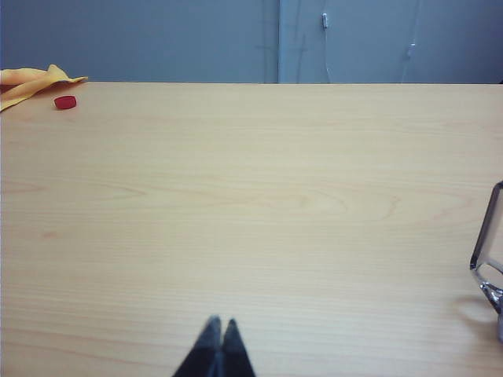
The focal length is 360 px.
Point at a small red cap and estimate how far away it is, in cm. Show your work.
Location: (65, 103)
Edge pixels: (54, 104), (75, 100)
Apparent size = √((75 − 54)² + (104 − 100)²) = 21 px
Actual size ≈ 3.4 cm
Distance = focal length × actual size / apparent size = 360 × 3.4 / 21 = 58.3 cm
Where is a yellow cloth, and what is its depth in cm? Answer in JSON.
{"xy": [31, 81], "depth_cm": 67.4}
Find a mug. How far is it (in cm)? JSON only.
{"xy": [489, 251], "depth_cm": 24.9}
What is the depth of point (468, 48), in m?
1.691
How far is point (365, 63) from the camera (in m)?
1.761
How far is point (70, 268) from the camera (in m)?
0.299
